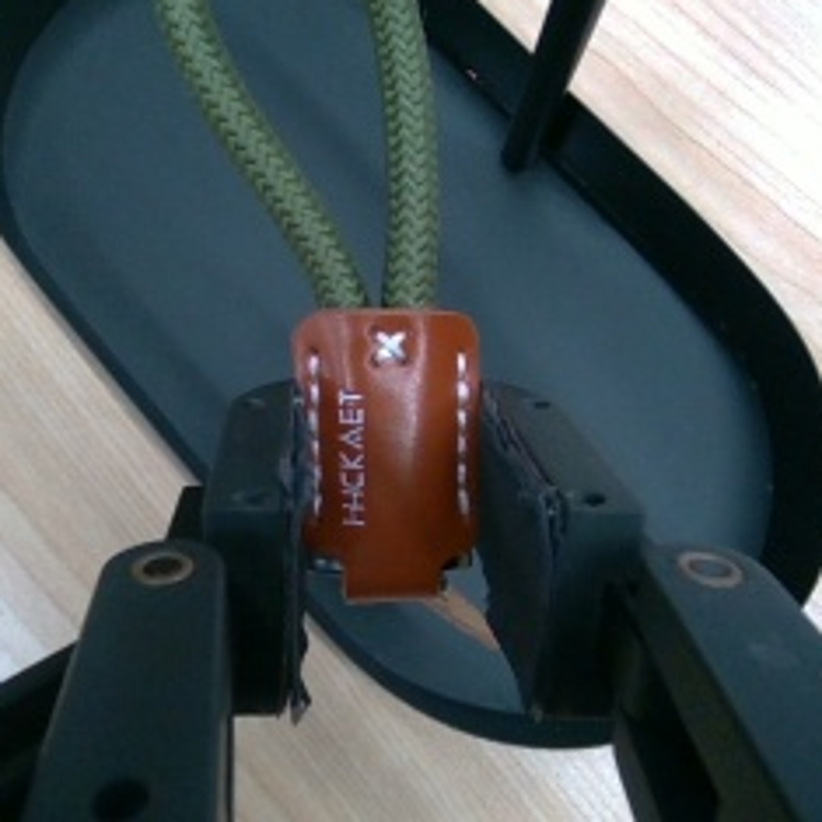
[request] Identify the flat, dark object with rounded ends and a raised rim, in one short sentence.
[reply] It is a black oval tray.
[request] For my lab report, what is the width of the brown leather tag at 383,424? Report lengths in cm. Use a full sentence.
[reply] The span of the brown leather tag at 383,424 from edge to edge is 1.9 centimetres.
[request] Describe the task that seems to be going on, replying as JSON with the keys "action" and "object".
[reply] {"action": "gripping an item over a tray", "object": "green braided cord with a brown leather tag"}
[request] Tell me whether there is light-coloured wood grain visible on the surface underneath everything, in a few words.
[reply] Yes, there is.
